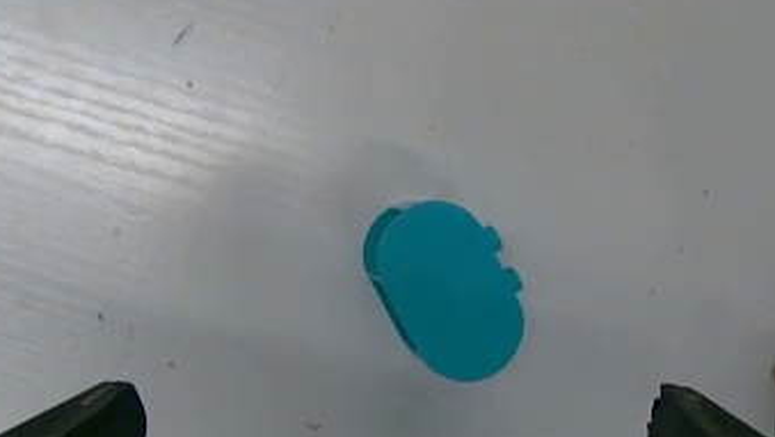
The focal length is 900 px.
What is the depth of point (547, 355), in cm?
33.9
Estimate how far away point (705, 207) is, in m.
0.34
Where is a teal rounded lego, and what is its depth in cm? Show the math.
Pixel: (446, 289)
Opposite edges: (407, 206), (495, 374)
Apparent size = √((495 - 407)² + (374 - 206)²) = 190 px
Real size ≈ 6.4 cm
Depth = focal length · real size / apparent size = 900 · 6.4 / 190 = 30.3 cm
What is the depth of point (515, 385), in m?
0.34
